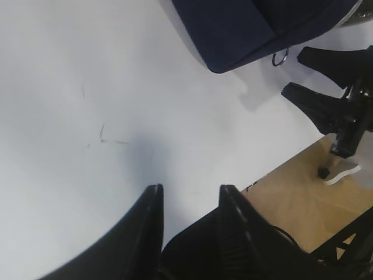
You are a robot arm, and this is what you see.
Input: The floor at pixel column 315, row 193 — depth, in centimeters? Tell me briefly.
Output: The camera is separated from the floor at pixel column 315, row 193 by 147.5 cm.
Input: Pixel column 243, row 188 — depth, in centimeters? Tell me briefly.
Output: The camera is separated from pixel column 243, row 188 by 40.7 cm.
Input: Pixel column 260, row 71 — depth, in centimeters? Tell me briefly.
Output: The camera is separated from pixel column 260, row 71 by 41.3 cm.
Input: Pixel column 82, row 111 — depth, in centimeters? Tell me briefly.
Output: The camera is separated from pixel column 82, row 111 by 33.2 cm.
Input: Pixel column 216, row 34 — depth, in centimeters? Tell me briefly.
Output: The camera is separated from pixel column 216, row 34 by 32.1 cm.
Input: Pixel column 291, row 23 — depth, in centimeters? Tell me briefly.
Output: The camera is separated from pixel column 291, row 23 by 25.2 cm.
